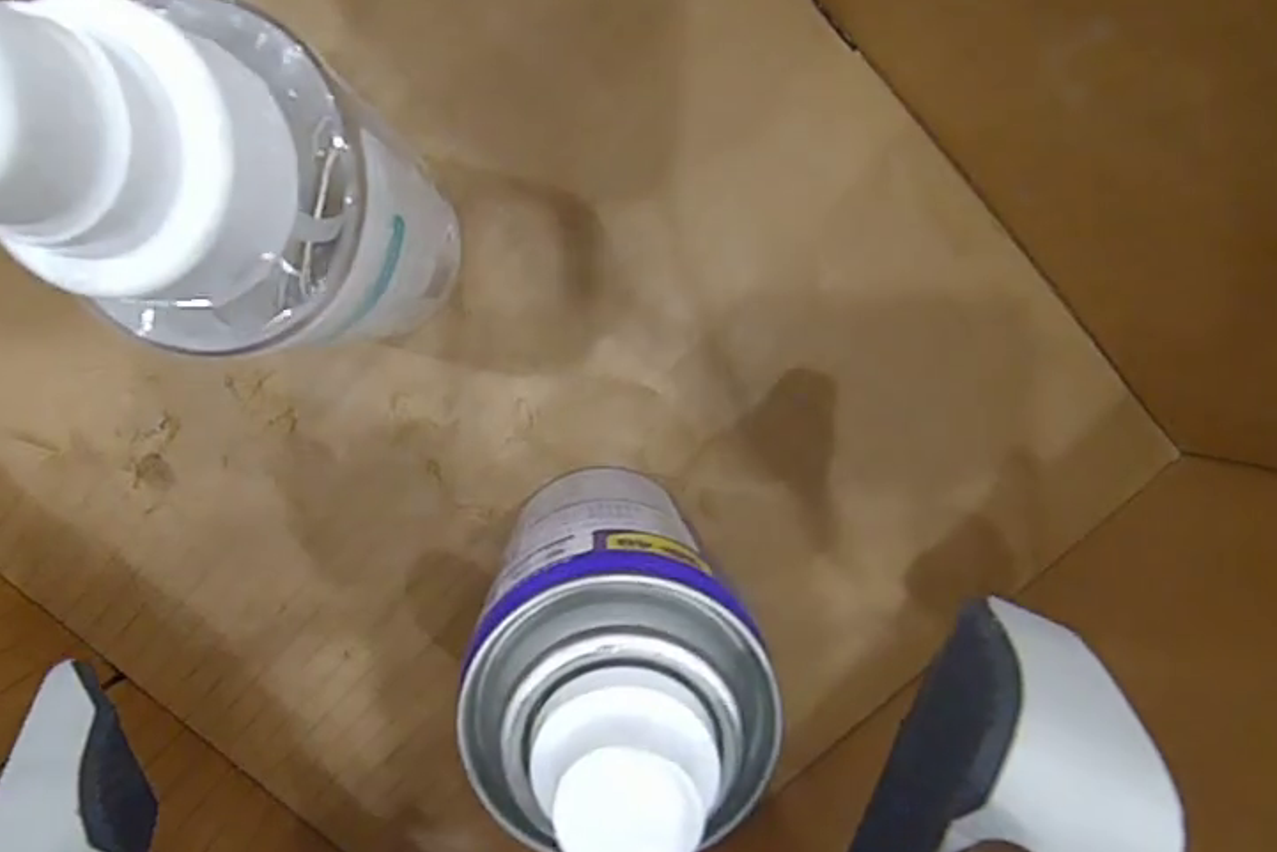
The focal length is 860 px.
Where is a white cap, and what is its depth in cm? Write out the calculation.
Location: (624, 762)
Opposite edges: (547, 812), (714, 735)
Size in pixels = √((714 − 547)² + (812 − 735)²) = 184 px
Real size ≈ 2.4 cm
Depth = focal length × real size ÷ size in pixels = 860 × 2.4 ÷ 184 = 11.2 cm
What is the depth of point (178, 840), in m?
0.197
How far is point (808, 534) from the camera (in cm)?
20.6
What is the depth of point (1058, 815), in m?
0.080
